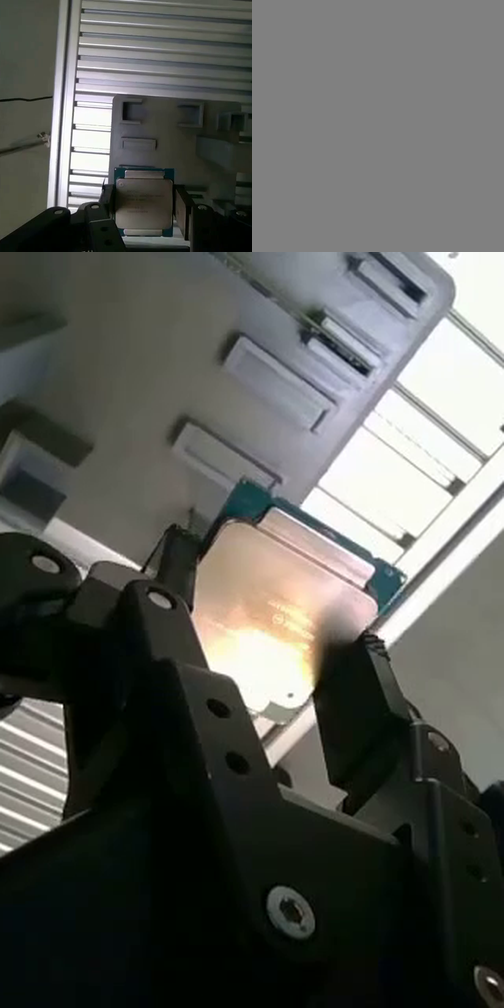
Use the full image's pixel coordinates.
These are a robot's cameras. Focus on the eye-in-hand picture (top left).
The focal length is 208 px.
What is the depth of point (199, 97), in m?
0.35
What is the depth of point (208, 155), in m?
0.29
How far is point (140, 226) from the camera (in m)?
0.15
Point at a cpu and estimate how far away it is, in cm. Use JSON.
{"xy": [144, 202], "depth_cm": 15.5}
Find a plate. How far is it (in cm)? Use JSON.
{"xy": [169, 132], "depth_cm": 35.1}
